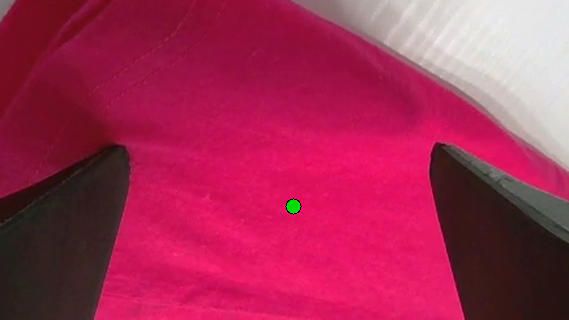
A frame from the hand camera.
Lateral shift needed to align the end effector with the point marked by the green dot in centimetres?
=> 0.6 centimeters right
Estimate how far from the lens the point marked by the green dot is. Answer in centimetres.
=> ~18.0 centimeters
